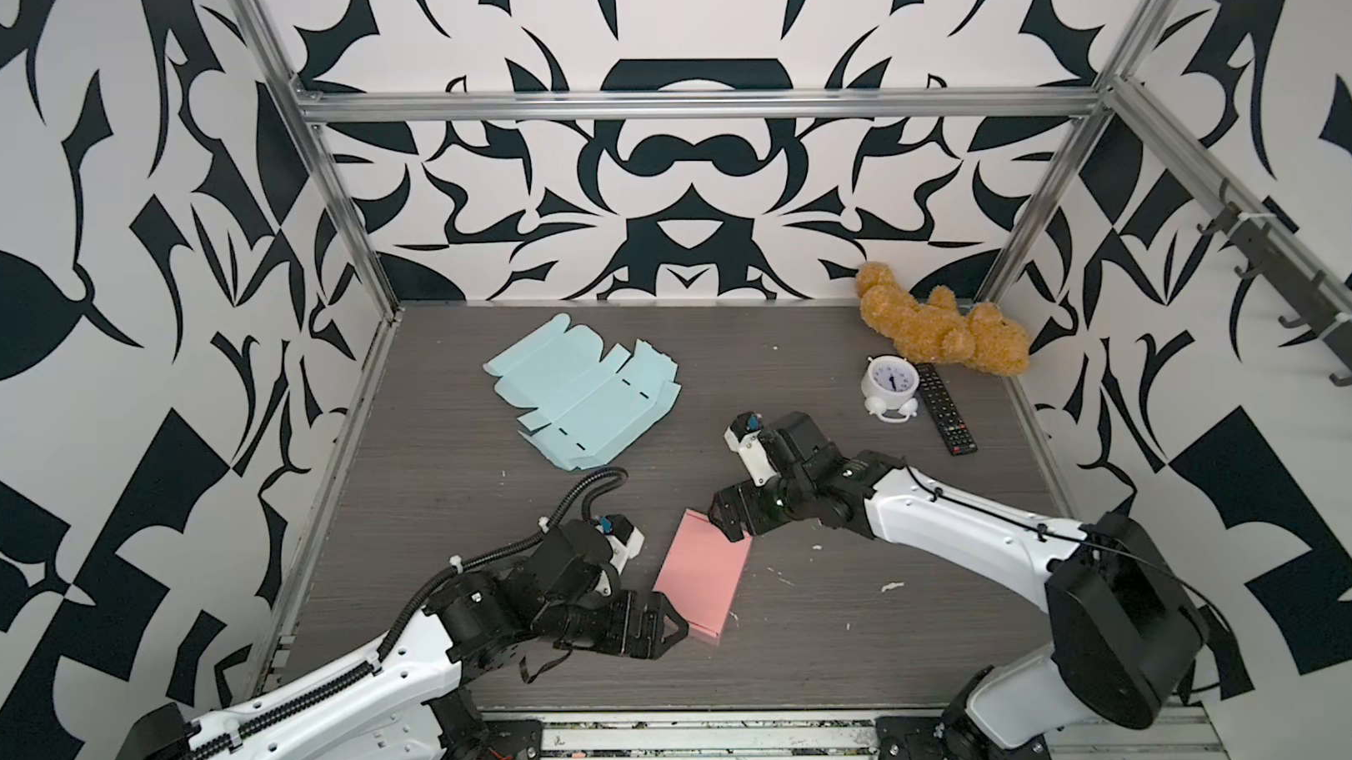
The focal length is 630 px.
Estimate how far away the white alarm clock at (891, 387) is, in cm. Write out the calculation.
Endpoints: (891, 353), (891, 421)
Actual span ≈ 12.4 cm
Span in the image = 421 − 353 = 68 px
Distance from the camera = focal length × actual span / span in the image = 630 × 12.4 / 68 = 114.9 cm
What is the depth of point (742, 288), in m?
1.261
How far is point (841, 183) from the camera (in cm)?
110.0
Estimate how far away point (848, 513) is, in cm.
63.3
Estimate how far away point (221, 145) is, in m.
0.818
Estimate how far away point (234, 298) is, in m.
0.841
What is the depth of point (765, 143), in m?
1.034
